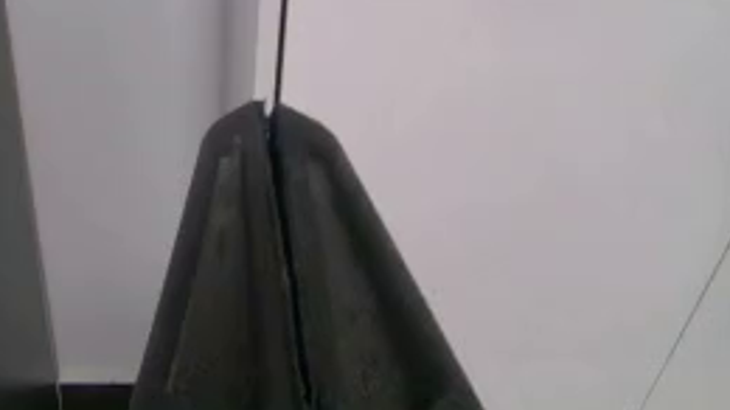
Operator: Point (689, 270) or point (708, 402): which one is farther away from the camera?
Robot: Point (708, 402).
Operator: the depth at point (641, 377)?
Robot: ~541 millimeters.
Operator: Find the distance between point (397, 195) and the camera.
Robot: ~427 millimeters.
